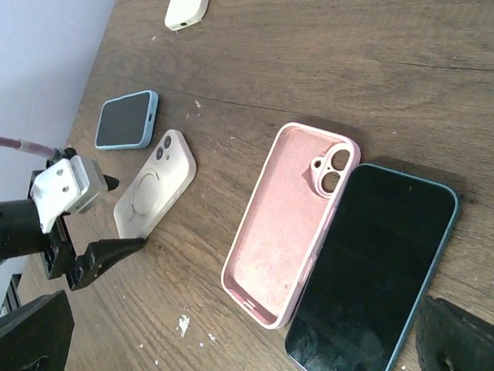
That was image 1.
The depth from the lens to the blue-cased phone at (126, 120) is 0.491 meters.
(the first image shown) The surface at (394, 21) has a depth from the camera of 0.256 meters.
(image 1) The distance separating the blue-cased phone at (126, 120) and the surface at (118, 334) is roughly 0.277 meters.
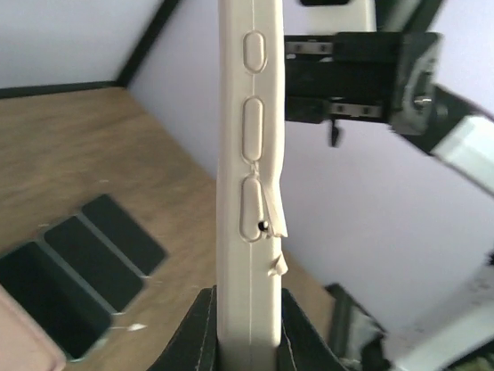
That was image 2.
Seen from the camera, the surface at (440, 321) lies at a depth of 0.463 meters.
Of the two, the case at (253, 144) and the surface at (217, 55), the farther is the surface at (217, 55).
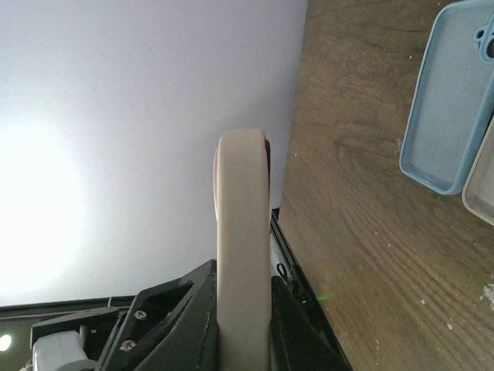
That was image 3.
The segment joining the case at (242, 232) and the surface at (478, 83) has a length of 0.258 meters.
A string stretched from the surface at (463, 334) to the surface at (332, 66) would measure 0.384 meters.
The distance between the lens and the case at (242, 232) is 0.072 meters.
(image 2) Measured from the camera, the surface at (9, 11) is 0.499 meters away.
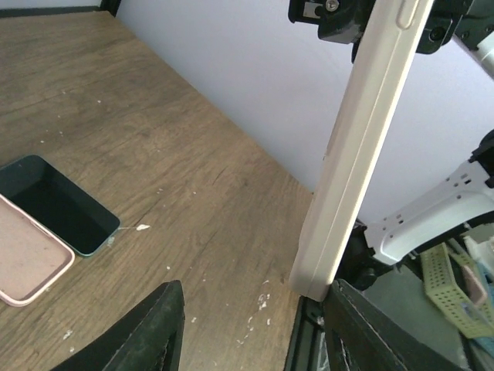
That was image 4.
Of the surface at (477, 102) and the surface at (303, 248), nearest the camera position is the surface at (303, 248).
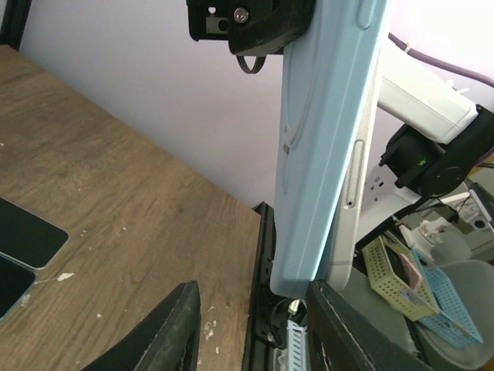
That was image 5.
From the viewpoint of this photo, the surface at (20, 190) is 0.443 meters away.
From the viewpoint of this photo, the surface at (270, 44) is 0.125 meters away.
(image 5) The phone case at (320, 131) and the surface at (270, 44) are 0.064 meters apart.
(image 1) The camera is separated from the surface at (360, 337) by 0.216 meters.
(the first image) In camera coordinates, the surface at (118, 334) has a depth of 0.420 meters.
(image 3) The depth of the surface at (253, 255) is 0.071 meters.
